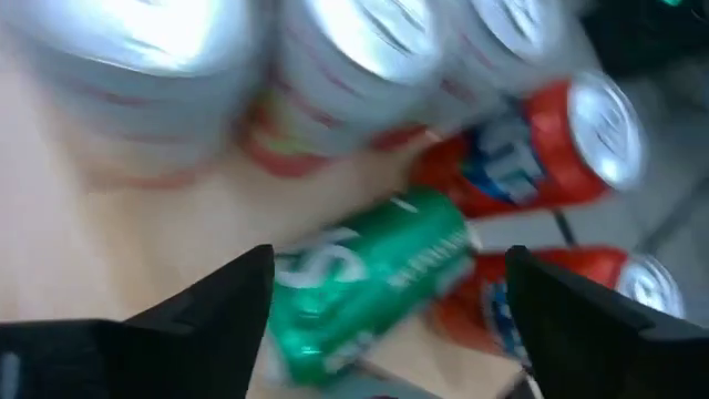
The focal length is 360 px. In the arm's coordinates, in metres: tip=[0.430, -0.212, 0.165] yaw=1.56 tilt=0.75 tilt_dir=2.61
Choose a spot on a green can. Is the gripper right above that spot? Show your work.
Green can: pixel (360, 275)
Going straight down, the gripper lands at: (329, 274)
Error right in the image ~ 0.014 m
Error up in the image ~ 0.000 m
Image right, in the arm's axes = (cos(yaw), sin(yaw)) = (cos(1.56), sin(1.56)) = (0.011, 1.000)
Image up, in the arm's axes = (-sin(yaw), cos(yaw)) = (-1.000, 0.011)
Move = error right * image right + error up * image up = 0.014 * (0.011, 1.000) + 0.000 * (-1.000, 0.011) = (0.000, 0.014) m
New position = tip + move = (0.430, -0.212) + (0.000, 0.014) = (0.430, -0.198) m
Length of the move = sqrt(0.000**2 + 0.014**2) = 0.014 m
Lined up (within 0.02 m)? 0.014 < 0.02, so yes
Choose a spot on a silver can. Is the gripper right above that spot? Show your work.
Silver can: pixel (149, 64)
Going straight down, the gripper lands at: (329, 274)
Error right in the image ~ -0.070 m
Error up in the image ~ 0.041 m
Image right, in the arm's axes = (cos(yaw), sin(yaw)) = (cos(1.56), sin(1.56)) = (0.011, 1.000)
Image up, in the arm's axes = (-sin(yaw), cos(yaw)) = (-1.000, 0.011)
Move = error right * image right + error up * image up = -0.070 * (0.011, 1.000) + 0.041 * (-1.000, 0.011) = (-0.042, -0.070) m
New position = tip + move = (0.430, -0.212) + (-0.042, -0.070) = (0.388, -0.282) m
Length of the move = sqrt((-0.042)**2 + (-0.070)**2) = 0.082 m
Lined up (within 0.02 m)? 0.082 >= 0.02, so no
